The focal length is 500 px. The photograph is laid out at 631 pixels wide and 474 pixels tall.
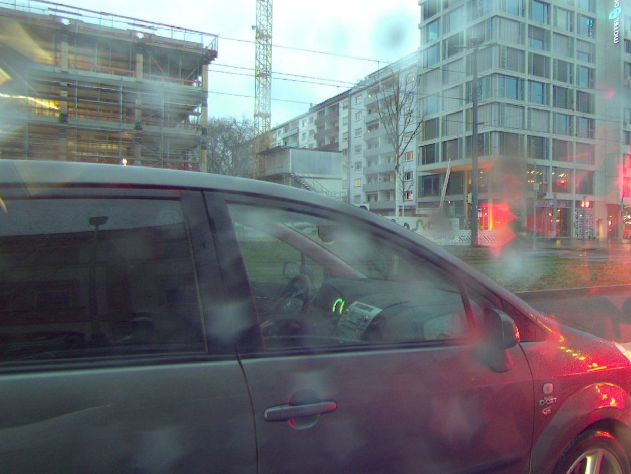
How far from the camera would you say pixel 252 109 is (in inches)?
2632

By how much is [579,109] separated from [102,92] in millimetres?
53360

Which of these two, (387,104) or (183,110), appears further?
(183,110)

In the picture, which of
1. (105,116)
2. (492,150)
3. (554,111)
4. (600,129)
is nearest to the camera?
(105,116)

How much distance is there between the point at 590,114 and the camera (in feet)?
197

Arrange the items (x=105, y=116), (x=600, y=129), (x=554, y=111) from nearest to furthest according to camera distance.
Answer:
(x=105, y=116) < (x=554, y=111) < (x=600, y=129)

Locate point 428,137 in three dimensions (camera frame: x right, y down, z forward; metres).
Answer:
(14.73, -12.39, 63.50)

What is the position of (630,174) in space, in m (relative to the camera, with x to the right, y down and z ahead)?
(40.45, -7.61, 60.72)

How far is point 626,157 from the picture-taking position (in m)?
61.4

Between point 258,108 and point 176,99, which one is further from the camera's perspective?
point 258,108

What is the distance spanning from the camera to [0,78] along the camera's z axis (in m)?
42.0

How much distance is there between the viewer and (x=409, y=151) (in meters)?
75.3

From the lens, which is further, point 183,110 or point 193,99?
point 193,99

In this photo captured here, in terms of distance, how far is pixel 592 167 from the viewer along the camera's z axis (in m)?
60.5

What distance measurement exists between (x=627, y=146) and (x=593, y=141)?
4.58 m

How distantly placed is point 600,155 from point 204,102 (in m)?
49.1

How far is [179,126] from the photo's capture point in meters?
44.1

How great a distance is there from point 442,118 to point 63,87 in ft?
135

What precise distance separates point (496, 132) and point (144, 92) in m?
36.1

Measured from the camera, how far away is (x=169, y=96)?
4566 centimetres

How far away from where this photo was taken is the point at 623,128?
199ft

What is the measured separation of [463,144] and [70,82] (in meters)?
40.4

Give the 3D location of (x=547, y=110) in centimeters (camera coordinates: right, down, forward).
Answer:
(2753, -1439, 5670)
